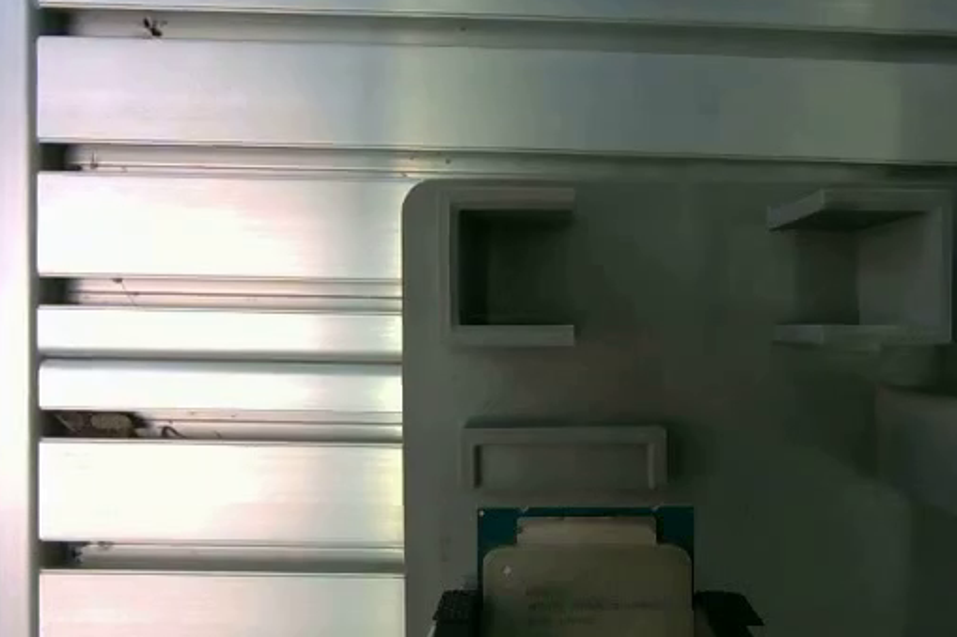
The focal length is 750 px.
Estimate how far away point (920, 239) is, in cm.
18.7
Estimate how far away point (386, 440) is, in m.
0.224
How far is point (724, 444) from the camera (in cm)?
22.0
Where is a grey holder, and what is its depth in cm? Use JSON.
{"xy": [871, 248], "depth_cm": 21.0}
